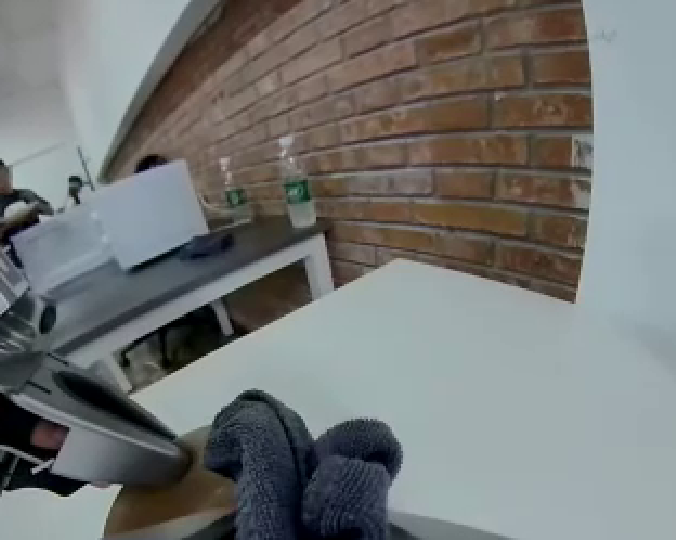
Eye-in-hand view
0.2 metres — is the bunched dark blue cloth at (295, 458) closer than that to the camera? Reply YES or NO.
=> YES
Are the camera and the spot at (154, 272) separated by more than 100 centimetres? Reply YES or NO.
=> NO
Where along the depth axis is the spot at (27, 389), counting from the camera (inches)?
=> around 4.0 inches
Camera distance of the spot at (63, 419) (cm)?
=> around 10.6 centimetres
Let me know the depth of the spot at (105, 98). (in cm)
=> around 170.5 centimetres
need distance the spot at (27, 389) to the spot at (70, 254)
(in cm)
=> around 123.2 centimetres
